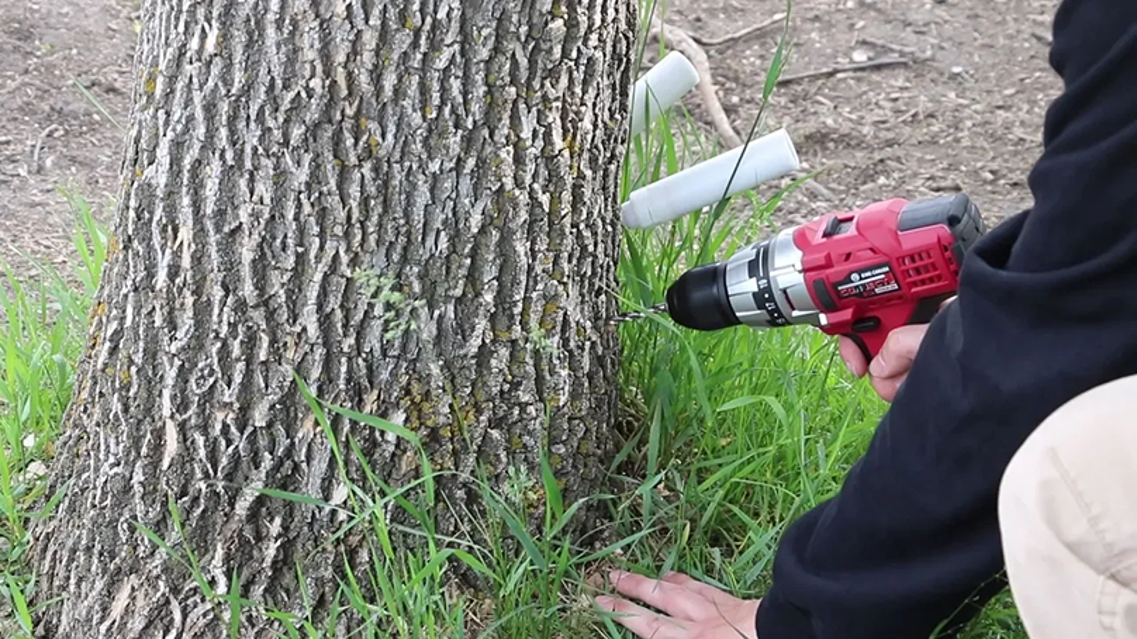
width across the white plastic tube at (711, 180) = 3.0 centimeters
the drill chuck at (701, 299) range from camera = 115.5 centimeters
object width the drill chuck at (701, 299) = 4.3 centimeters
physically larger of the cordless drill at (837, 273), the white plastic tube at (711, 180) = the cordless drill
